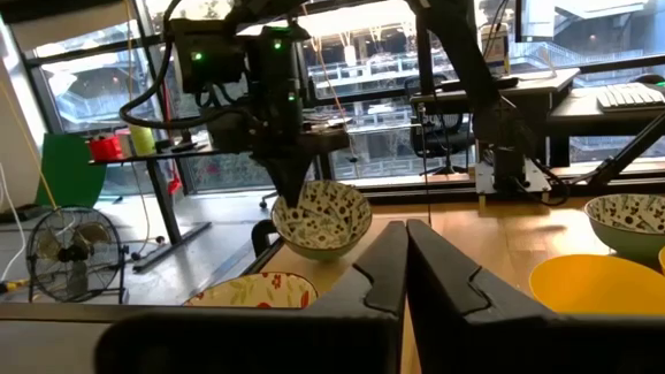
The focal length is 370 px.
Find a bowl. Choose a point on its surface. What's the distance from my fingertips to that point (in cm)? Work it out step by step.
Where the fingertips would meet: at (406, 235), depth ≈ 11.0 cm
Bowl: at (322, 215), depth ≈ 56.7 cm
Ahead = object depth − fingertip depth = 56.7 − 11.0 = 45.7 cm
Right of the fingertips ≈ -8.4 cm
Down from the fingertips ≈ 5.0 cm
Straight-line distance = √(ahead² + right² + down²) = √(45.7² + (-8.4)² + 5.0²) = 46.7 cm
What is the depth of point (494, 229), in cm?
57.8
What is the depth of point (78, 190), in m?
3.453
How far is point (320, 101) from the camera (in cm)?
345.1
